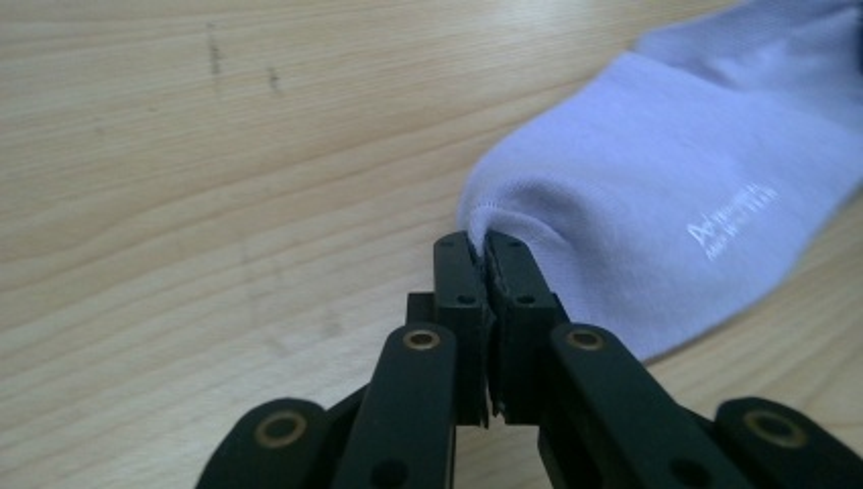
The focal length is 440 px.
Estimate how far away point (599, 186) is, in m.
0.117
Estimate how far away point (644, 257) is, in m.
0.110
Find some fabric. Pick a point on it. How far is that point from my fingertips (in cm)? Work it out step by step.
Where the fingertips would meet: pixel (469, 274), depth ≈ 11.4 cm
Fabric: pixel (670, 186), depth ≈ 13.2 cm
Forward = object depth - fingertip depth = 13.2 - 11.4 = 1.8 cm
Right of the fingertips ≈ 6.2 cm
Down from the fingertips ≈ -2.5 cm
Distance = √(forward² + right² + down²) = √(1.8² + 6.2² + (-2.5)²) = 6.9 cm
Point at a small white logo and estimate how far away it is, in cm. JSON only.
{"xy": [715, 231], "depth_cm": 12.3}
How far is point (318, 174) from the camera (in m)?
0.151
